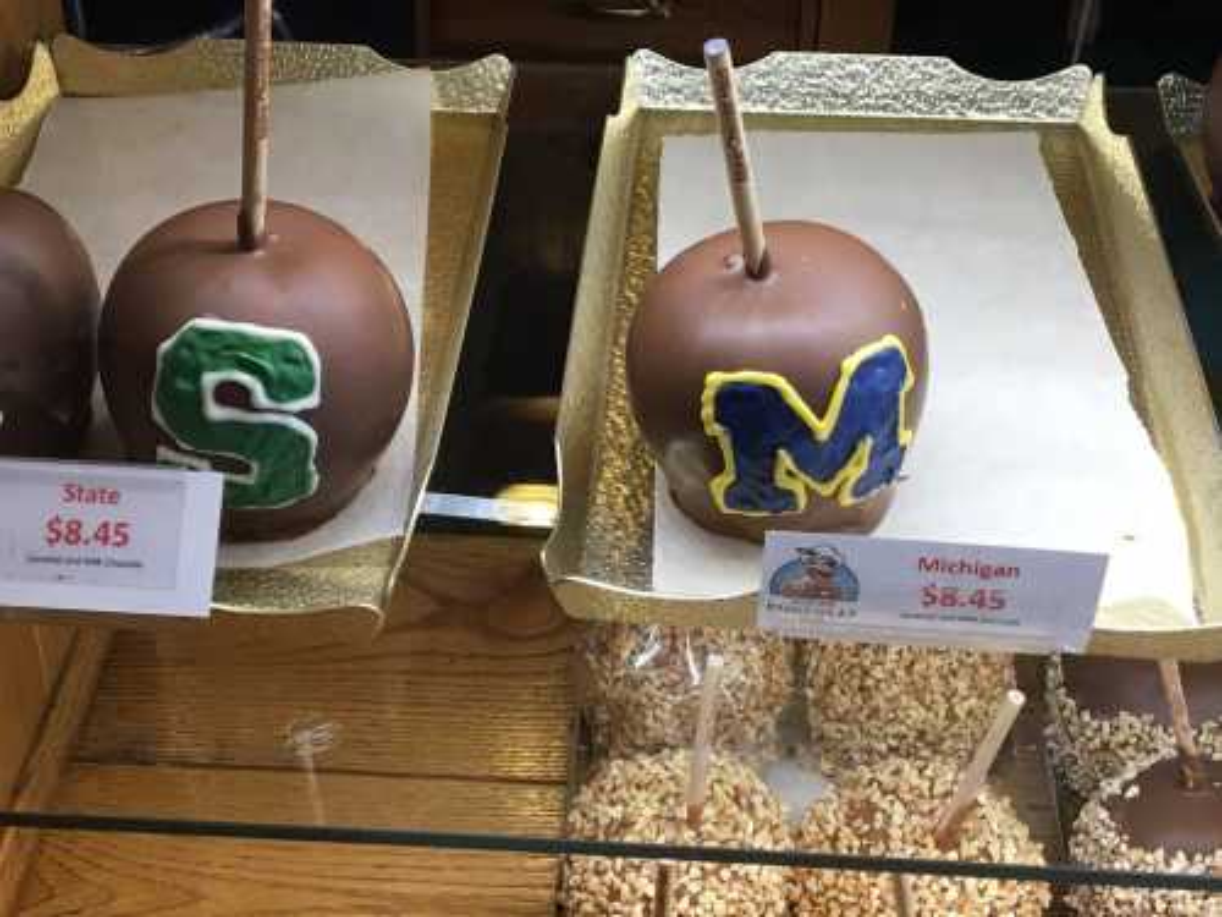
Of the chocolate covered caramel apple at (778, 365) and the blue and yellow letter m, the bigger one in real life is the chocolate covered caramel apple.
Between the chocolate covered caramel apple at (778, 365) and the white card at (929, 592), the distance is 7.8 cm.
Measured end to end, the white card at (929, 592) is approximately 9.6 cm.
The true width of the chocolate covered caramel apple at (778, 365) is 8.7 cm.
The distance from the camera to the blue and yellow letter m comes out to 74.5 cm.
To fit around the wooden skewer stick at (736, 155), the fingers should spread 0.6 cm.
